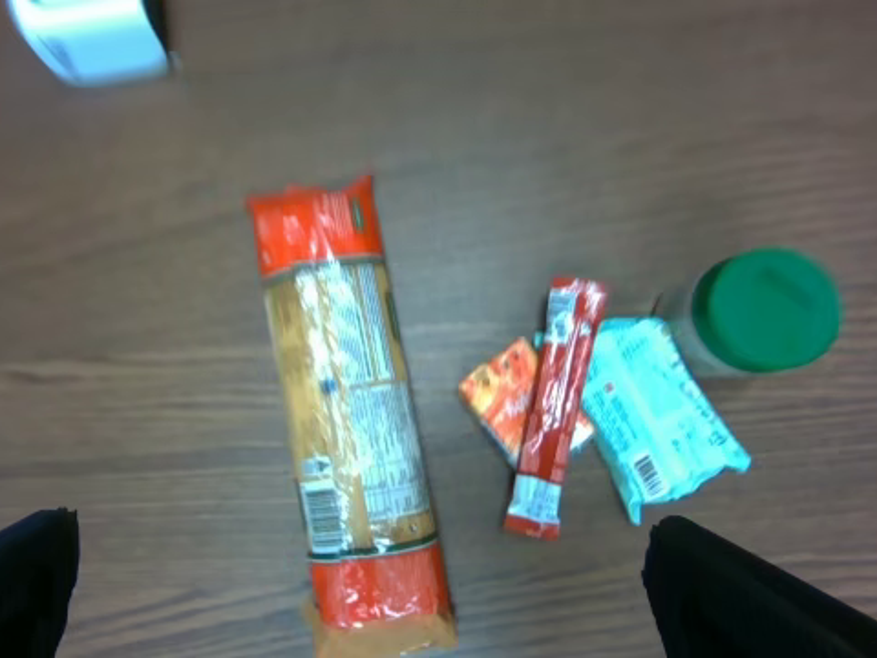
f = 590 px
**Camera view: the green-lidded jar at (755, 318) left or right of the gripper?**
The green-lidded jar at (755, 318)? right.

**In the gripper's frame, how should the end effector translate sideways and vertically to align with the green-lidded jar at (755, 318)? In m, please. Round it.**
It's 0.20 meters right and 0.05 meters down in the gripper's frame.

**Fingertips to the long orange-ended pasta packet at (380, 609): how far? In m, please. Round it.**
Distance is 0.29 meters.

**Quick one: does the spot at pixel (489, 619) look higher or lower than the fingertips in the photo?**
The spot at pixel (489, 619) is lower in the photo.

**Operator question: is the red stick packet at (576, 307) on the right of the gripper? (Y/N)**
Y

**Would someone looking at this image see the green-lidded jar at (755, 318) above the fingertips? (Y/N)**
Y.

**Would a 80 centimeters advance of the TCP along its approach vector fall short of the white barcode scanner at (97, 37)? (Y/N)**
N

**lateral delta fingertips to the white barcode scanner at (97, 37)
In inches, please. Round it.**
Around 8 inches left.

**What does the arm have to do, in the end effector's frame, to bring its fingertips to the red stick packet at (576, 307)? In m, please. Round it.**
The hand-frame displacement from the fingertips to the red stick packet at (576, 307) is 0.13 meters right, 0.07 meters down and 0.27 meters forward.

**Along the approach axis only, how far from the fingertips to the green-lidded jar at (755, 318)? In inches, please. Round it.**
The green-lidded jar at (755, 318) is 8 inches ahead.

